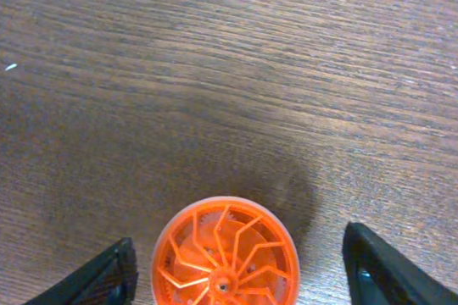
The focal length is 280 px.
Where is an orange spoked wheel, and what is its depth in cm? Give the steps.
Location: (225, 257)
Edges: (154, 250), (295, 250)
Size in the image = 295 - 154 = 141 px
Real size ≈ 4.9 cm
Depth = focal length · real size / size in the image = 280 · 4.9 / 141 = 9.7 cm
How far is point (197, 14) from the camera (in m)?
0.13
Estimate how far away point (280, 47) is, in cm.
13.0
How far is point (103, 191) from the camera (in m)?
0.12
